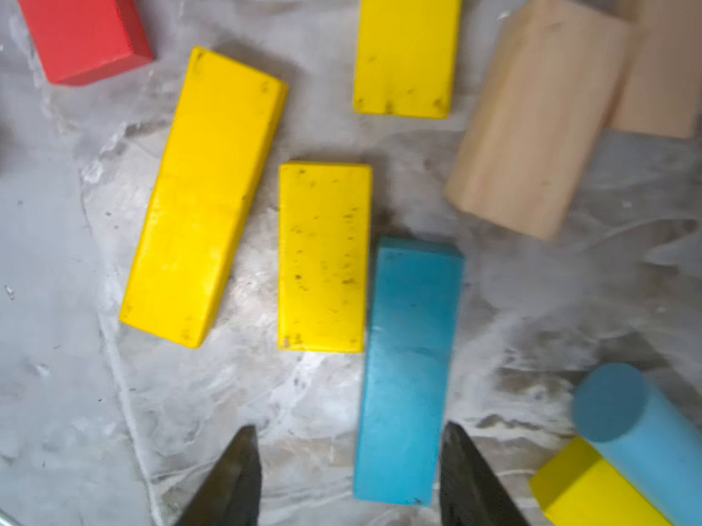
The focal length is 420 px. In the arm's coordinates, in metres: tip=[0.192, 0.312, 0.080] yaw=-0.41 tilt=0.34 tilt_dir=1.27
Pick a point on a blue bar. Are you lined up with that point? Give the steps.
Blue bar: at (408, 368)
Going straight down, the gripper lands at: (359, 347)
Error right in the picture ≈ 0.018 m
Error up in the picture ≈ -0.008 m
Picture right, in the arm's axes = (cos(yaw), sin(yaw)) = (cos(-0.41), sin(-0.41)) = (0.917, -0.399)
Picture up, in the arm's axes = (-sin(yaw), cos(yaw)) = (0.399, 0.917)
Move = error right × picture right + error up × picture up = 0.018 × (0.917, -0.399) + (-0.008) × (0.399, 0.917) = (0.013, -0.015) m
Target = tip + move = (0.192, 0.312) + (0.013, -0.015) = (0.205, 0.297) m
Distance to move = √(0.013² + (-0.015)²) = 0.01985 m
Lined up (within 0.02 m)? 0.01985 < 0.02, so yes
